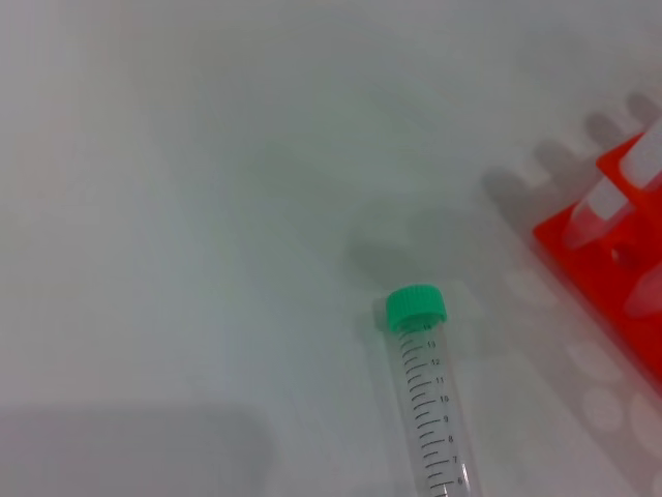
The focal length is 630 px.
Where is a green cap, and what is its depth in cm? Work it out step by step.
Position in the image: (415, 308)
Edges: (387, 313), (443, 302)
Apparent span = sqrt((443 - 387)**2 + (313 - 302)**2) = 57 px
Real span ~ 1.9 cm
Depth = focal length * real span / apparent span = 630 * 1.9 / 57 = 21.0 cm
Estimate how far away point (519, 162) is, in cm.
28.5
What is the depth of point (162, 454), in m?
0.188
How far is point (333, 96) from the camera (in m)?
0.279
